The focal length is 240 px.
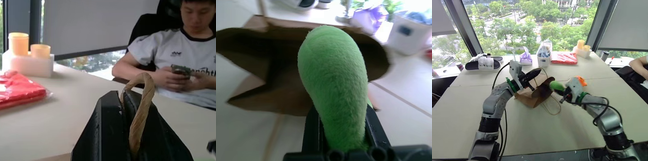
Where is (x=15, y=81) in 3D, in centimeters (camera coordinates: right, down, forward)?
(-23.3, 0.1, 59.7)

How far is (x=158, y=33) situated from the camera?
116.7 cm

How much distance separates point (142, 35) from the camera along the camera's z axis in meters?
1.220

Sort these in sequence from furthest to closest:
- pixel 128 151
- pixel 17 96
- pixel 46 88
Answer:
pixel 46 88 → pixel 17 96 → pixel 128 151

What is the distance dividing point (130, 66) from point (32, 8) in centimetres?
52.3

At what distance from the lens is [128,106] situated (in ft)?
0.255

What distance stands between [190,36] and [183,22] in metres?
0.075

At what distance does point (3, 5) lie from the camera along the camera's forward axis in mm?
1117

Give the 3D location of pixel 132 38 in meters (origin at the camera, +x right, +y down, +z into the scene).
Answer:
(0.128, -0.218, 1.259)

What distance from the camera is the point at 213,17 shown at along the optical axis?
1140mm

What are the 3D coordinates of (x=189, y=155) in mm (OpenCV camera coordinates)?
(21, 20, 63)

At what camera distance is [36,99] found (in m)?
0.563

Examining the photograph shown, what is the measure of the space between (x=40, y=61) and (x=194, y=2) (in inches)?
27.41

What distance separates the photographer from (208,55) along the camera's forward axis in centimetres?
106.0

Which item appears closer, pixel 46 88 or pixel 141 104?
pixel 141 104

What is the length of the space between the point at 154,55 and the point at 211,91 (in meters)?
0.298

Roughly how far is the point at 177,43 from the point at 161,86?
0.221 m

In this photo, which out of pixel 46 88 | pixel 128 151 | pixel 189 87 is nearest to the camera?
pixel 128 151

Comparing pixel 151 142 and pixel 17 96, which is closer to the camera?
pixel 151 142

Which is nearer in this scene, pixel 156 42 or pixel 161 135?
pixel 161 135

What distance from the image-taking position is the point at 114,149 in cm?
6.0

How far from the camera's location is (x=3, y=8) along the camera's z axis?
3.676 feet

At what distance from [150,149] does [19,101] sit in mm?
511
